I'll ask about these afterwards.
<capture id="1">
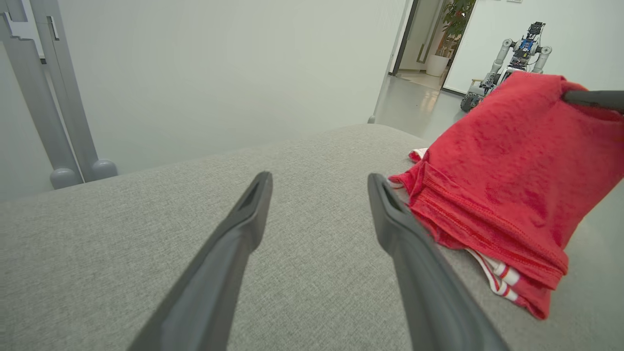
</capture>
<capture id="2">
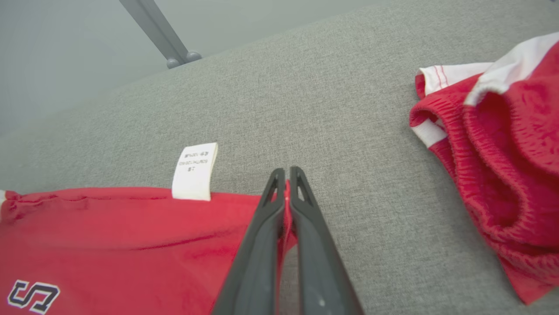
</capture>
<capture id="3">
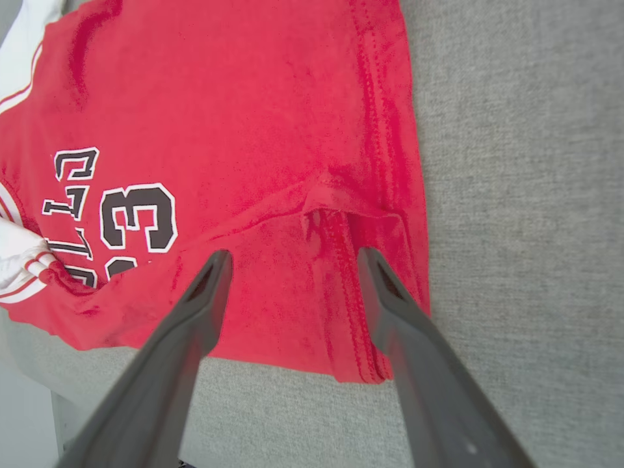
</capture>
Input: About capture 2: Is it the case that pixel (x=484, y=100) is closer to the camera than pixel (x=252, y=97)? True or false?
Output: True
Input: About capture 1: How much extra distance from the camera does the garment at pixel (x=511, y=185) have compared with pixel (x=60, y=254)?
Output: 65 millimeters
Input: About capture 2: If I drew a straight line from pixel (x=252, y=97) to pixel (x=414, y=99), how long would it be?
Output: 151 millimeters
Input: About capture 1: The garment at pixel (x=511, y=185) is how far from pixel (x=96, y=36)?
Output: 647 millimeters
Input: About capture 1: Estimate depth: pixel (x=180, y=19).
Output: 469 millimeters
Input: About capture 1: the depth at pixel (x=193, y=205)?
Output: 235 millimeters
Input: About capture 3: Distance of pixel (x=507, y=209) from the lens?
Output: 123 millimeters
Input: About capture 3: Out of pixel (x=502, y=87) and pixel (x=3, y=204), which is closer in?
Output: Pixel (x=502, y=87)
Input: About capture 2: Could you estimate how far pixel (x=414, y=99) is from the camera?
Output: 177 millimeters
